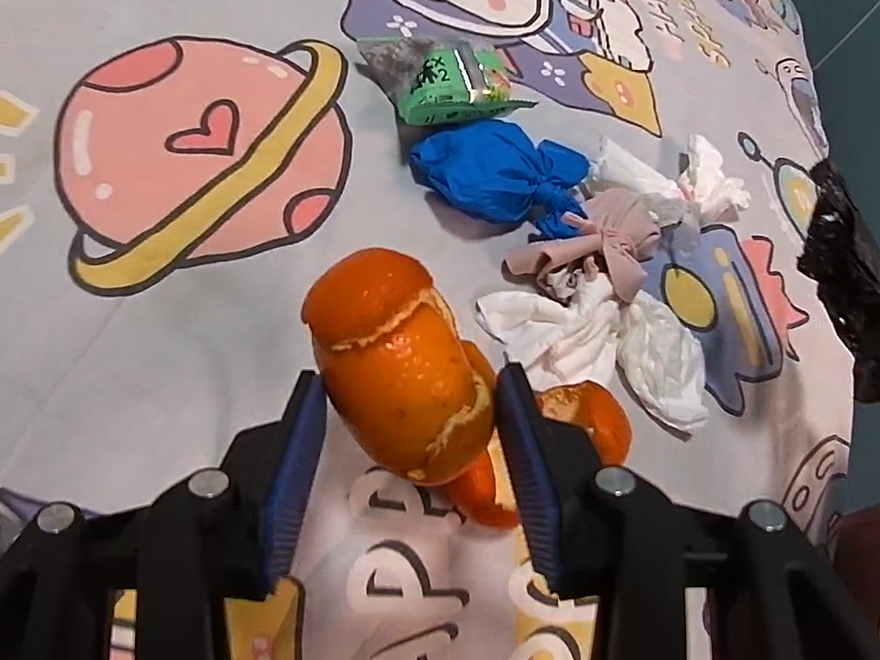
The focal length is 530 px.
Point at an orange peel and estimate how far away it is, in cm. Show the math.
Position in the image: (401, 358)
Edge pixels: (332, 266), (466, 469)
Size in pixels = sqrt((466 - 332)^2 + (469 - 266)^2) = 243 px
Physical size ≈ 5.5 cm
Distance = focal length * physical size / size in pixels = 530 * 5.5 / 243 = 12.0 cm
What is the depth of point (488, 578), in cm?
17.7
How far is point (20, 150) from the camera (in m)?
0.201
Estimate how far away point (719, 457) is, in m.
0.236
